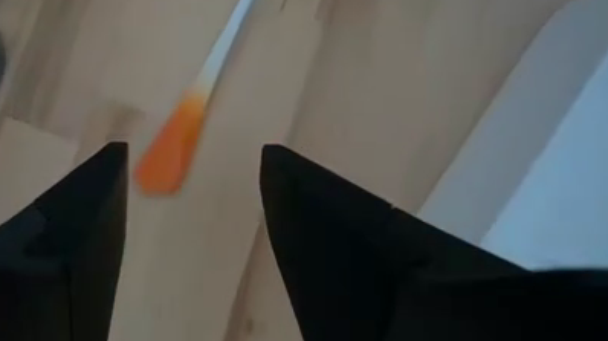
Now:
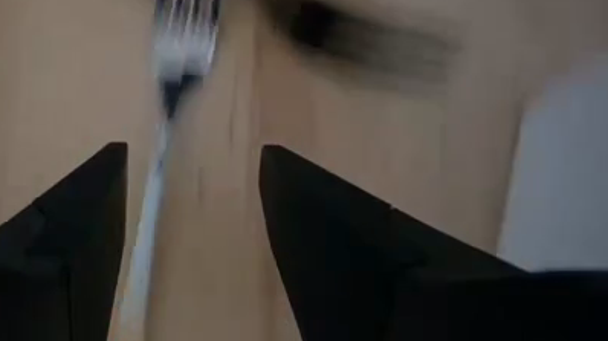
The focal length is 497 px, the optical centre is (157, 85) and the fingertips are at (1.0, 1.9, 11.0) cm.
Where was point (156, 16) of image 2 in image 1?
out of view
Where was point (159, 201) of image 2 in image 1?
[250, 2]
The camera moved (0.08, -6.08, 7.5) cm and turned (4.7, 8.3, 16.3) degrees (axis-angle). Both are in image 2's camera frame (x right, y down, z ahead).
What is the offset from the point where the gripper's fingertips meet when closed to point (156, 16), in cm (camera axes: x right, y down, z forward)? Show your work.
Same point in image 1: out of view, so can't triangulate
Depth by eye: about 19.0 cm
Right of the camera = (x - centre x) * depth / focal length = (156 - 157) * 19.0 / 497 = 0.0 cm
Down from the camera = (y - centre y) * depth / focal length = (16 - 85) * 19.0 / 497 = -2.6 cm
Offset = (right, down, depth) - fingertips = (0.0, -2.6, 19.0) - (1.0, 1.9, 11.0) = (-1.0, -4.5, 8.0) cm
Between the fingers? no
